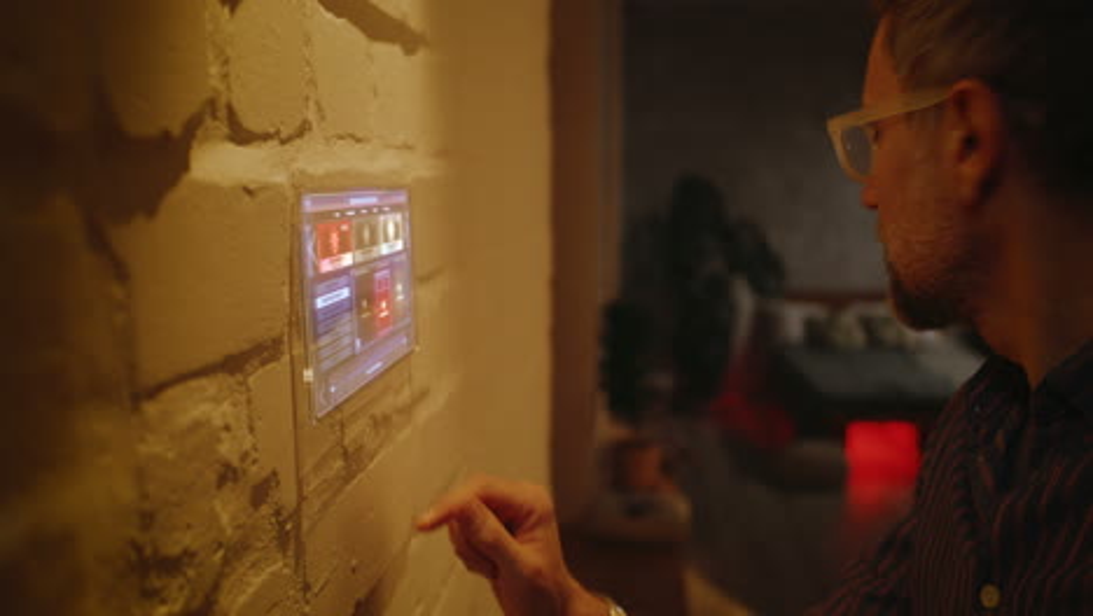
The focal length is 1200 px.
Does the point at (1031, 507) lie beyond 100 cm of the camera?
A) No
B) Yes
A)
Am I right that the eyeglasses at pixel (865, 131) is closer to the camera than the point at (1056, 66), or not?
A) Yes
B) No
B)
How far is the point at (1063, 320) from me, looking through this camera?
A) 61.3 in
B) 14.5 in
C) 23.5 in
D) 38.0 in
C)
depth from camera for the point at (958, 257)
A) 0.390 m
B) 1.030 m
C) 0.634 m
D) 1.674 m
C)
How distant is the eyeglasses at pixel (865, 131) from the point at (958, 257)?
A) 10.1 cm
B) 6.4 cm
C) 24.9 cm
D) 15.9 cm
A)
